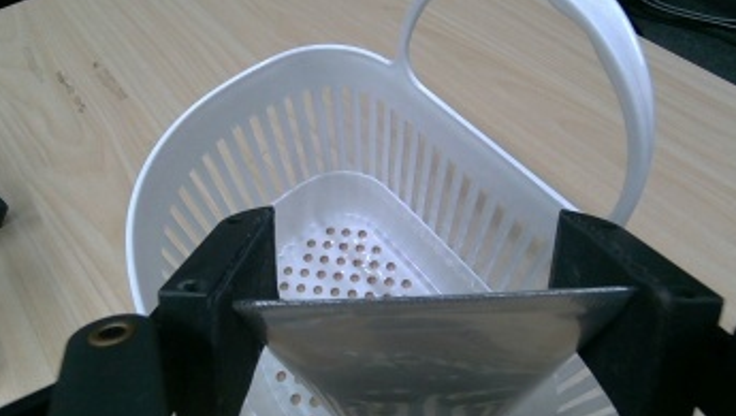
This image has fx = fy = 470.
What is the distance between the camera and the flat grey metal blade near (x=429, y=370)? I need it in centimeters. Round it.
Around 8 centimetres.
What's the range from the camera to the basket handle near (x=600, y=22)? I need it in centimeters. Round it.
Around 10 centimetres.
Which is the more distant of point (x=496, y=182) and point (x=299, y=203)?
Point (x=299, y=203).
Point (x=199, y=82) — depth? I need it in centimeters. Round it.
Around 32 centimetres.
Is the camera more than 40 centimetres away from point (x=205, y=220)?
No.
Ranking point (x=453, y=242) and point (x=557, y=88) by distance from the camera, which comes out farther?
Point (x=557, y=88).
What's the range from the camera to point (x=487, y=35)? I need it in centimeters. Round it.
Around 34 centimetres.
